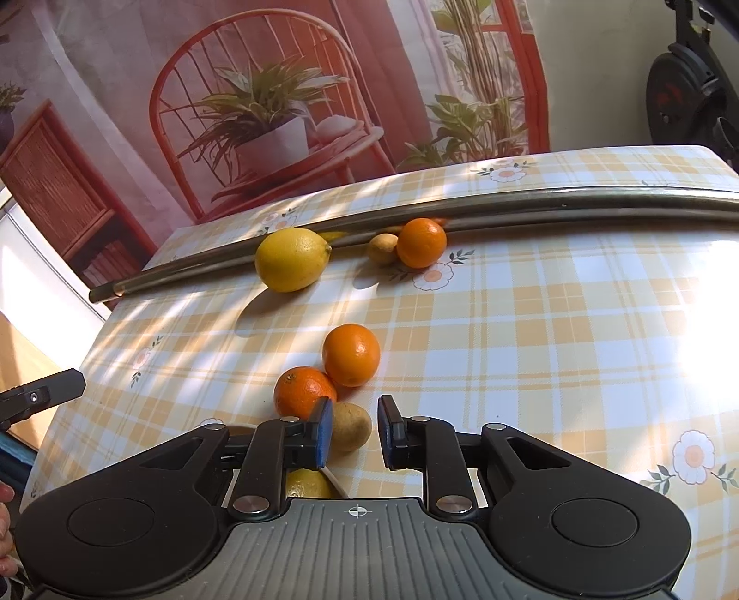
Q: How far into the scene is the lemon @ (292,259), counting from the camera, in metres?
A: Close to 0.262 metres.
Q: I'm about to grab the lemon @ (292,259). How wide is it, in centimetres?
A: My estimate is 5.7 centimetres.
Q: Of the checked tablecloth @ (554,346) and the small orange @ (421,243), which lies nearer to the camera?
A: Closer: the checked tablecloth
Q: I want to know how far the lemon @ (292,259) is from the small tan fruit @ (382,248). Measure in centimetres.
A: About 7.0 centimetres apart.
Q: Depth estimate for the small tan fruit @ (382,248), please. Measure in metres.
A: The depth is 0.259 metres.
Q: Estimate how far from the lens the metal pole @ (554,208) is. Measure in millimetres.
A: Maybe 218 millimetres.
